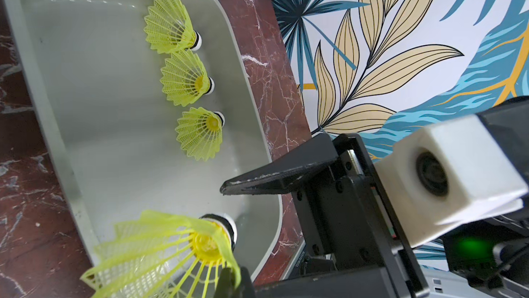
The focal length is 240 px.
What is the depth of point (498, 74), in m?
0.476
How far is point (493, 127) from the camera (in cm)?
8.9
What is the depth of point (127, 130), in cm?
26.6
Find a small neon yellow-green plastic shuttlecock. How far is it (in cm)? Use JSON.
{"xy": [172, 36], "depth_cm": 32.0}
